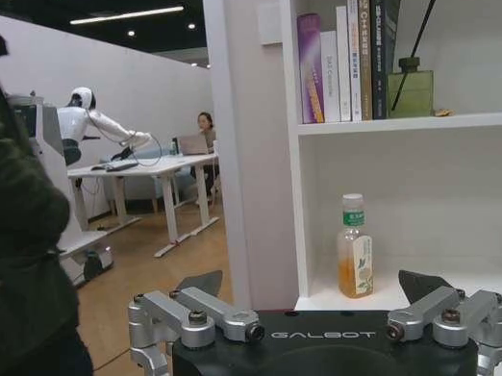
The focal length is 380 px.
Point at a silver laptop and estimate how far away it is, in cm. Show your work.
Position in the image: (190, 144)
Edge pixels: (178, 147), (206, 143)
Size in the image = √((206 - 178)² + (147 - 143)²) = 28 px
True size ≈ 34.5 cm
Distance from the camera = focal length × true size / size in the image = 380 × 34.5 / 28 = 468.2 cm
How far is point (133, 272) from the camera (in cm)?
284.0
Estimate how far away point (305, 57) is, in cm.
72.3
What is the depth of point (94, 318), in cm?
220.6
